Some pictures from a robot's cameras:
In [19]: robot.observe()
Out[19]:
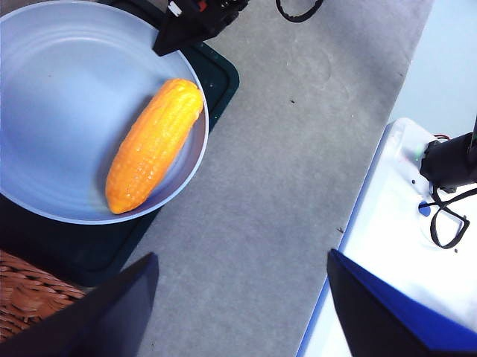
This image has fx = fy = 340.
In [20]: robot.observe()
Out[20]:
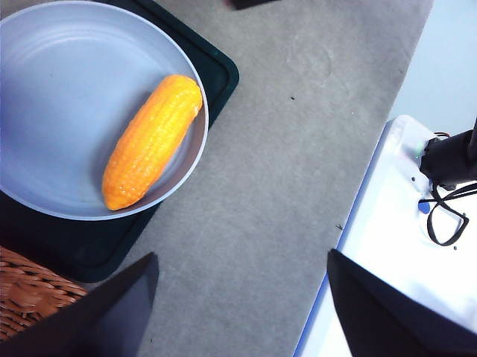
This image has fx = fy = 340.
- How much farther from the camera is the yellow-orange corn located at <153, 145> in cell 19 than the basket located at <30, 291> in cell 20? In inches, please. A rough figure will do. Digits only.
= 2
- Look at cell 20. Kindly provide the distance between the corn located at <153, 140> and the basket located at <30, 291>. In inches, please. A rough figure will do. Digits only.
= 6
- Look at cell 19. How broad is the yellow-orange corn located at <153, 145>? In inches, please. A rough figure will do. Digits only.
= 2
